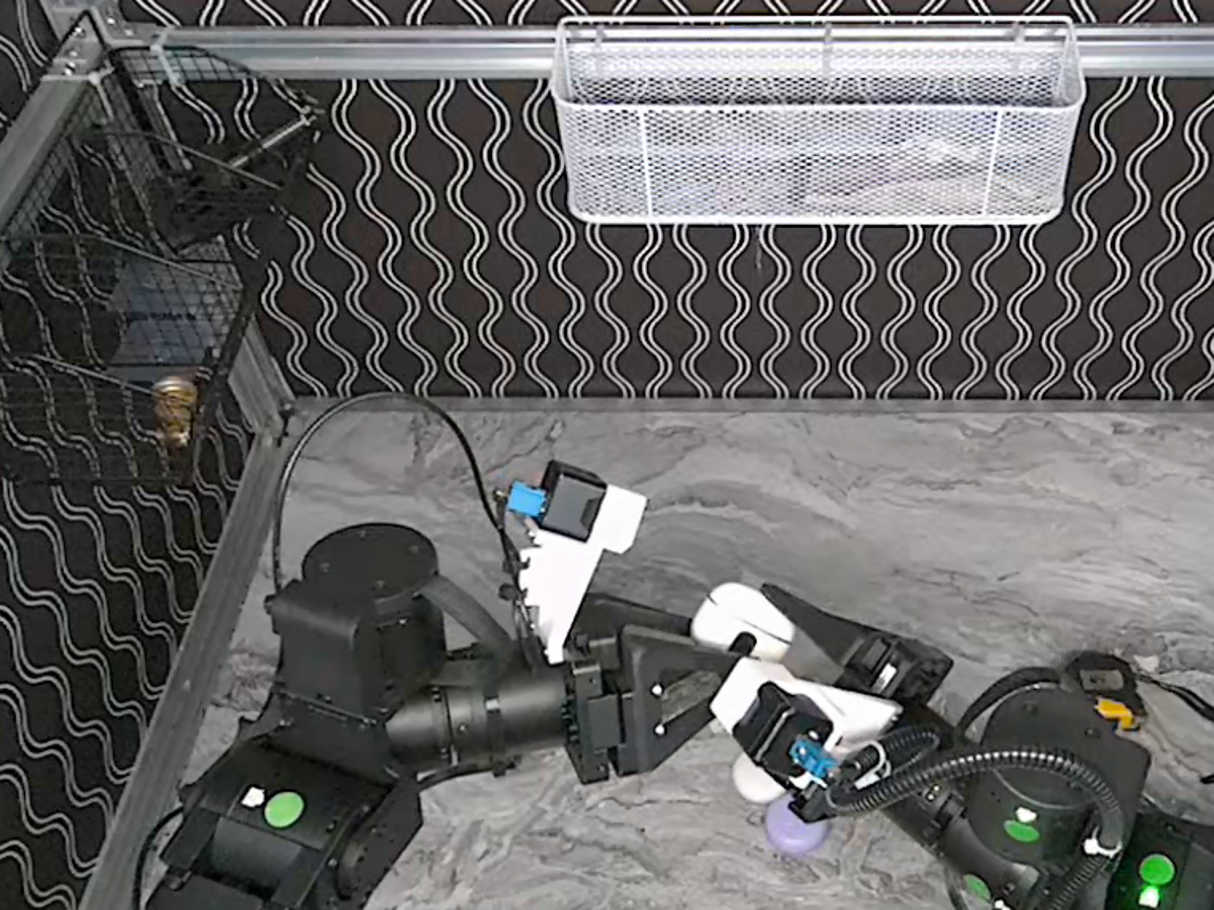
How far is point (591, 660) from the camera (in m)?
0.55
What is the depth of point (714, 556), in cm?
111.7
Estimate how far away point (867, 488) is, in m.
1.16
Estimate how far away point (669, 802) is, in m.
0.96
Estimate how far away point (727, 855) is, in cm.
93.1
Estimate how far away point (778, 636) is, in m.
0.63
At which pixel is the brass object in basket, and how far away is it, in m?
(171, 397), 0.825 m
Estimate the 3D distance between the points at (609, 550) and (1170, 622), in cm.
65.6
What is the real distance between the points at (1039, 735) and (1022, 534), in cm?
64.9
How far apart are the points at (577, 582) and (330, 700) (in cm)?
12.5
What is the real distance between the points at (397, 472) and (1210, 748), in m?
0.80
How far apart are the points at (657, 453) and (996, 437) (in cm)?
34.5
